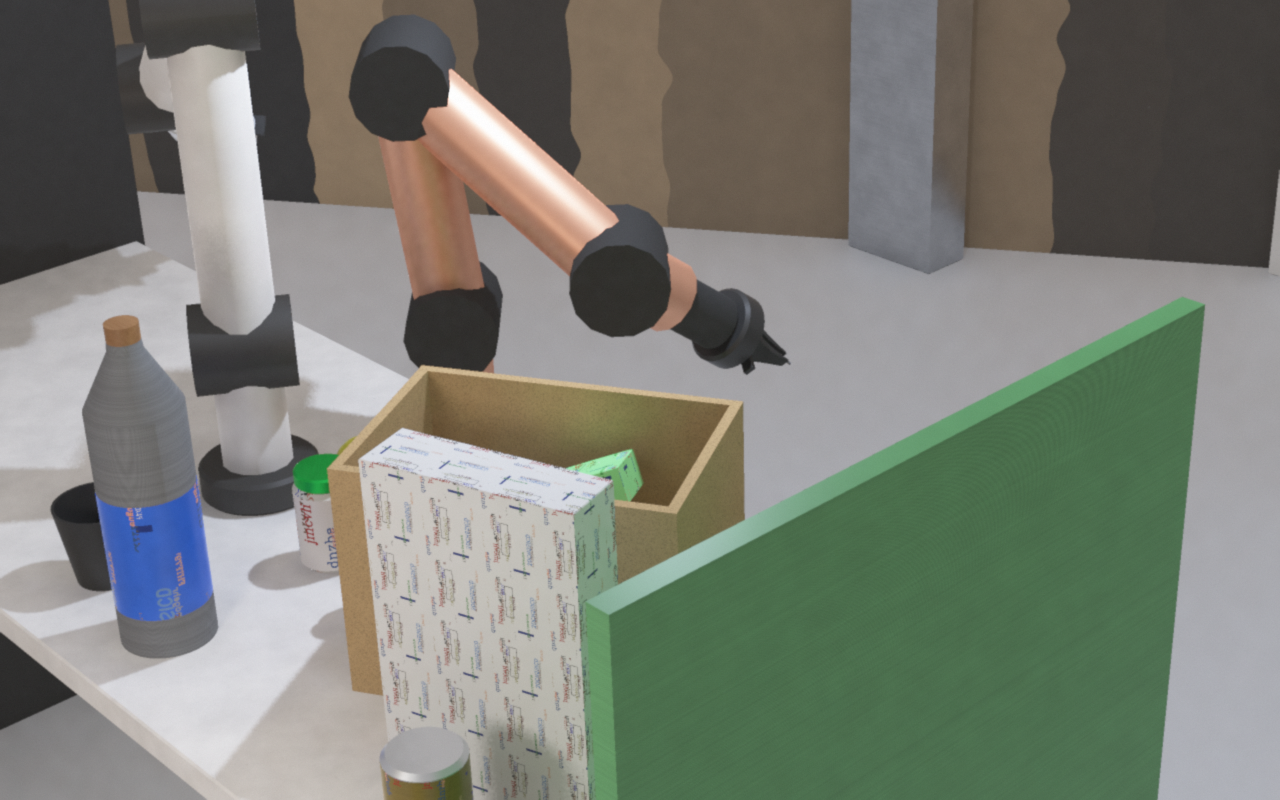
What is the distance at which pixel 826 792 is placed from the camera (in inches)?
55.16

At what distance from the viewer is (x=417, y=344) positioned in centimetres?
210.4

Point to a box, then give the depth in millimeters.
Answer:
[489, 606], 1576 millimeters

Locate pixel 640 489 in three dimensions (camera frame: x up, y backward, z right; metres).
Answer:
(-0.080, -1.879, 0.000)

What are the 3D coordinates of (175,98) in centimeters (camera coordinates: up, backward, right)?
(27.8, -194.5, -42.8)

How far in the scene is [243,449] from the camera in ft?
6.902

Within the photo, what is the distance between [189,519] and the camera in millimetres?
1850

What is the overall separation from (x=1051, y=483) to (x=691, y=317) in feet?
2.096

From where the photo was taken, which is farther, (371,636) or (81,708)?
(81,708)

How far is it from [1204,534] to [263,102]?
227.5 cm

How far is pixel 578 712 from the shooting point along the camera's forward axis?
1.575 m

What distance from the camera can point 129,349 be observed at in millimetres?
1784

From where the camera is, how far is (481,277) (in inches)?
83.64

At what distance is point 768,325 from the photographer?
395.9cm

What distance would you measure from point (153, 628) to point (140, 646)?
1.02 inches

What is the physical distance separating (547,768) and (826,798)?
0.950 feet

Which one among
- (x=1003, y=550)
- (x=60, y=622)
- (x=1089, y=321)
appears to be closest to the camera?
(x=1003, y=550)

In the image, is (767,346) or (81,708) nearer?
(767,346)
